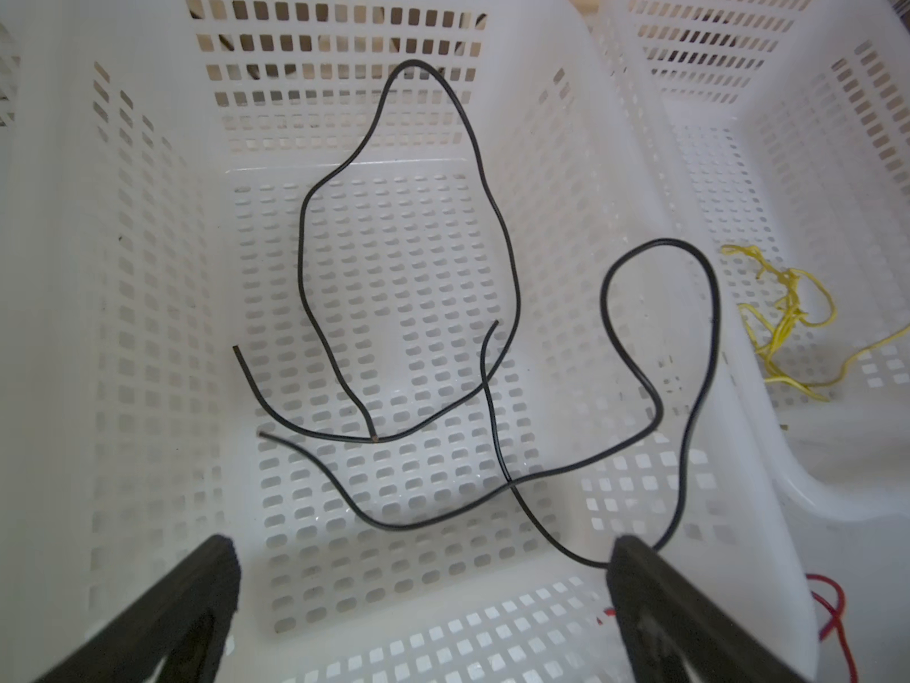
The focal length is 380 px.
Q1. hmm, the white perforated plastic basket at (189, 110)... left of my hand or right?
[a] left
[b] right
A1. a

Q2. gripper pushed 0.5 meters where it points... still short of the white perforated plastic basket at (189, 110)?
[a] No
[b] Yes
A2. a

Q3. which way in the cam pic up or down so the jaws face the white perforated plastic basket at (189, 110)
[a] down
[b] up
A3. b

